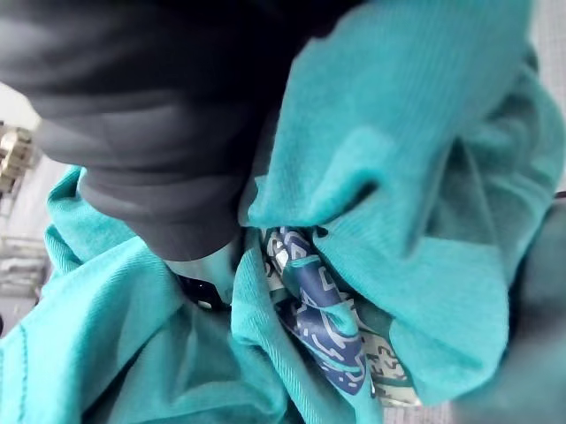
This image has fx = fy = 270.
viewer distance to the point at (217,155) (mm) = 66
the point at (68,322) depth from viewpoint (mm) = 81
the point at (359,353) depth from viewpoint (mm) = 85
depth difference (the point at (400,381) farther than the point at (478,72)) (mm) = 45
